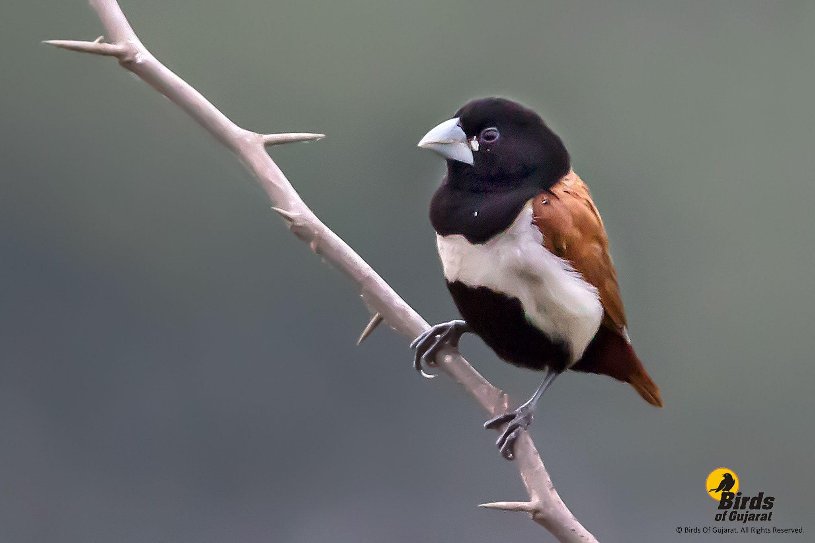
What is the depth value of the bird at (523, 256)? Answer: 23.2 centimetres
